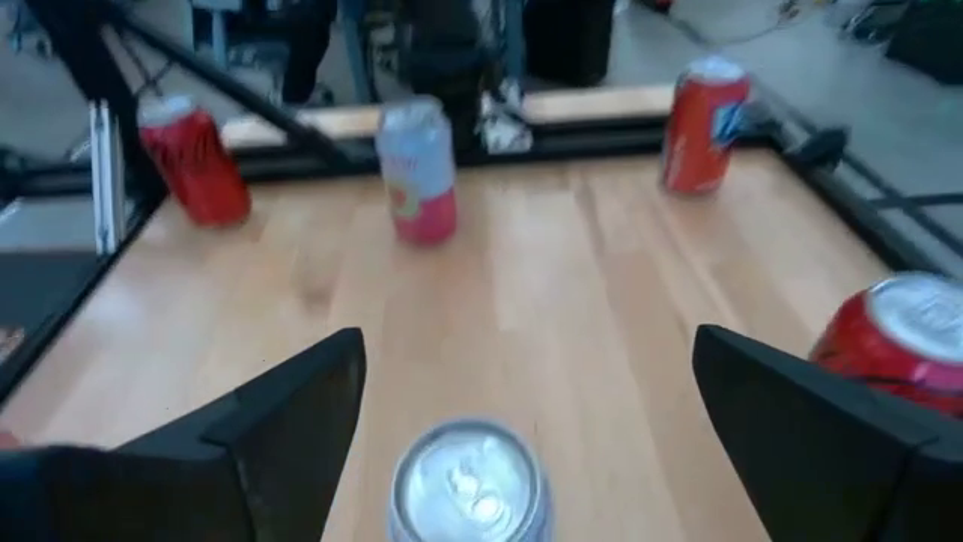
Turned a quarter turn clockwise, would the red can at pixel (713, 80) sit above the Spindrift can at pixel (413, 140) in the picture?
no
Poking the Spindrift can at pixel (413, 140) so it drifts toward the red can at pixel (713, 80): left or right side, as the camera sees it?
left
